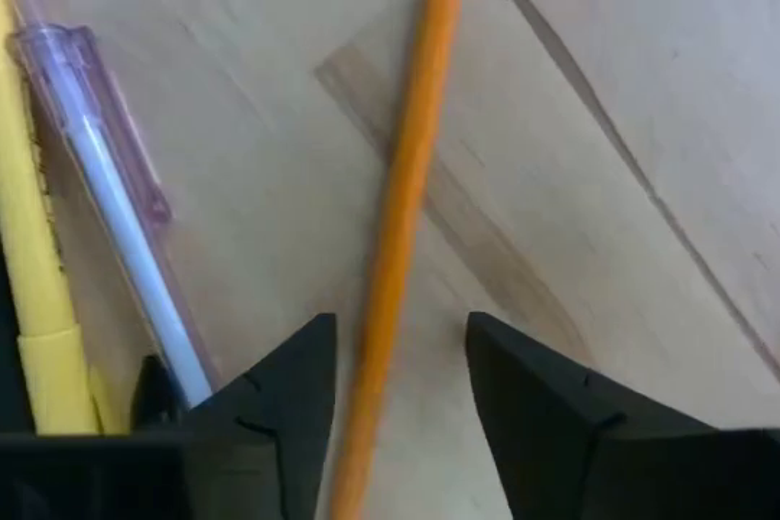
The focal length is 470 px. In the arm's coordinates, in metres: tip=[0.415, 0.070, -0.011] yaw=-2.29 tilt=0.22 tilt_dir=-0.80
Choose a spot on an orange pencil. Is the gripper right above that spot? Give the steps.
Orange pencil: pixel (351, 484)
Going straight down, the gripper lands at: (412, 334)
Offset right in the picture ≈ -0.014 m
Offset up in the picture ≈ -0.037 m
Picture right, in the arm's axes = (cos(yaw), sin(yaw)) = (cos(-2.29), sin(-2.29)) = (-0.659, -0.752)
Picture up, in the arm's axes = (-sin(yaw), cos(yaw)) = (0.752, -0.659)
Move = offset right · picture right + offset up · picture up = -0.014 · (-0.659, -0.752) + (-0.037) · (0.752, -0.659) = (-0.019, 0.035) m
Target = tip + move = (0.415, 0.070) + (-0.019, 0.035) = (0.396, 0.105) m
Length of the move = √((-0.019)² + 0.035²) = 0.040 m
Lined up (within 0.02 m)? 0.040 ≥ 0.02, so no
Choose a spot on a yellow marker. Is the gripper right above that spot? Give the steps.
Yellow marker: pixel (49, 331)
Going straight down, the gripper lands at: (412, 334)
Offset right in the picture ≈ -0.078 m
Offset up in the picture ≈ 0.004 m
Picture right, in the arm's axes = (cos(yaw), sin(yaw)) = (cos(-2.29), sin(-2.29)) = (-0.659, -0.752)
Picture up, in the arm's axes = (-sin(yaw), cos(yaw)) = (0.752, -0.659)
Move = offset right · picture right + offset up · picture up = -0.078 · (-0.659, -0.752) + 0.004 · (0.752, -0.659) = (0.054, 0.056) m
Target = tip + move = (0.415, 0.070) + (0.054, 0.056) = (0.469, 0.126) m
Length of the move = √(0.054² + 0.056²) = 0.078 m
Lined up (within 0.02 m)? 0.078 ≥ 0.02, so no
